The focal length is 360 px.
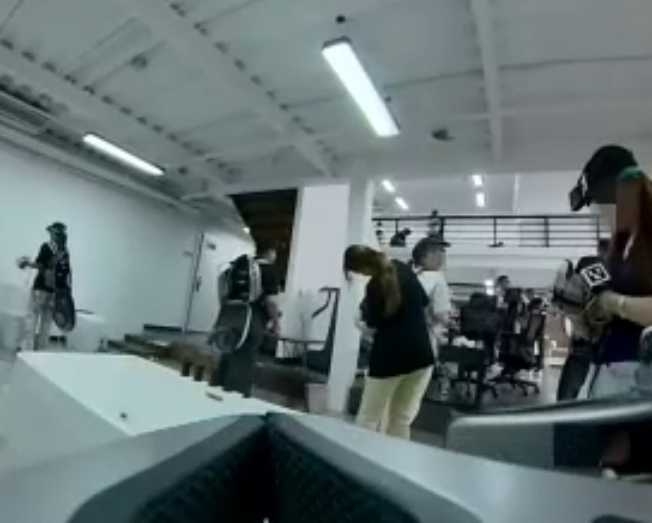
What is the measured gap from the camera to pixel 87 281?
465.3 centimetres

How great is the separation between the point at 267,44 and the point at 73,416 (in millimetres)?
2711

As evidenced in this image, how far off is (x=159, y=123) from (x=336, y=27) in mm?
2604

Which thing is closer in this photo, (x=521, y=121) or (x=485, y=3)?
(x=485, y=3)

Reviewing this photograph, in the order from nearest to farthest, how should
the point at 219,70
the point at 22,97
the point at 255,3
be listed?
1. the point at 255,3
2. the point at 219,70
3. the point at 22,97

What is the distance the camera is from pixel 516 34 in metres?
2.160

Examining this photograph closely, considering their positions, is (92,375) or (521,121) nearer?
(92,375)

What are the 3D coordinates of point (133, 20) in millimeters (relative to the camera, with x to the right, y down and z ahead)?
(-1412, -1845, 2159)

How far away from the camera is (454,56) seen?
97.19 inches

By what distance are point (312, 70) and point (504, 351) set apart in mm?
4042

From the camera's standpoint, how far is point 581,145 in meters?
3.398

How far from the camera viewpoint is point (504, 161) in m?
3.688

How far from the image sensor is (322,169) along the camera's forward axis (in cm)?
431.7

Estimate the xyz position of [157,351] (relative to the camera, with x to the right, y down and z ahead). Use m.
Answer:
(-2.447, 1.364, 4.886)

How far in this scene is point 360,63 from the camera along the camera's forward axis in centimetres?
222.0

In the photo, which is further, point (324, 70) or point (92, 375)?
point (324, 70)

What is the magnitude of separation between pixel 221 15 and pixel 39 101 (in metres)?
2.739

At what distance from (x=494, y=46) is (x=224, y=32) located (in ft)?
6.569

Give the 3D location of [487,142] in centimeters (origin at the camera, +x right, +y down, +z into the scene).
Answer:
(176.3, -124.4, 370.6)

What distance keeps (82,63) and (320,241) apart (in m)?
3.530

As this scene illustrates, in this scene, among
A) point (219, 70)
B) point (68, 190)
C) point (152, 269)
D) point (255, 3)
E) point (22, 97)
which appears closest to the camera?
point (255, 3)

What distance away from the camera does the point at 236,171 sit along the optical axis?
5031mm

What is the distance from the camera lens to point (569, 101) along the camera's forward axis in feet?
9.132
